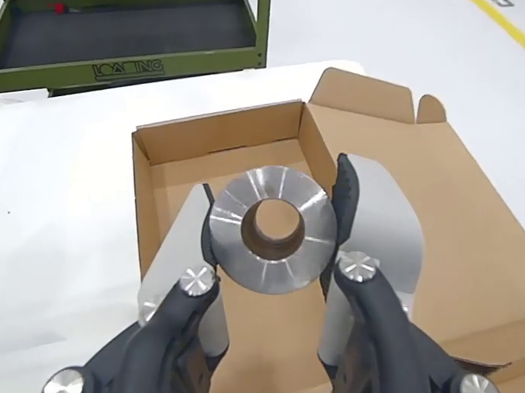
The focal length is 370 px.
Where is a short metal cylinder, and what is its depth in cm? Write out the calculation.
Pixel: (266, 265)
Opposite edges: (261, 168), (286, 293)
Size in the image = sqrt((286 - 261)^2 + (293 - 168)^2) = 127 px
Physical size ≈ 3.9 cm
Depth = focal length * physical size / size in the image = 370 * 3.9 / 127 = 11.4 cm
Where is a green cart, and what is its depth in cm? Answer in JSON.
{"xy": [89, 38], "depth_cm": 92.2}
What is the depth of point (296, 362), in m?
0.35
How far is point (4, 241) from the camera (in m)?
0.41
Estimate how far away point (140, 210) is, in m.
0.37
